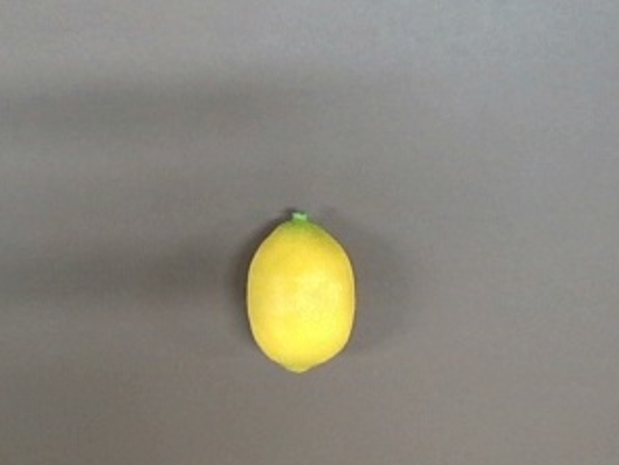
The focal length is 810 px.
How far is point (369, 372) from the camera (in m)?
0.509
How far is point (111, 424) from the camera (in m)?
0.525
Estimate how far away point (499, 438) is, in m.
0.516
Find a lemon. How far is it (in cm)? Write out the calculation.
Position in the image: (301, 295)
Opposite edges: (255, 251), (347, 343)
Size in the image = √((347 - 255)² + (343 - 251)²) = 130 px
Physical size ≈ 7.4 cm
Depth = focal length · physical size / size in the image = 810 · 7.4 / 130 = 46.1 cm
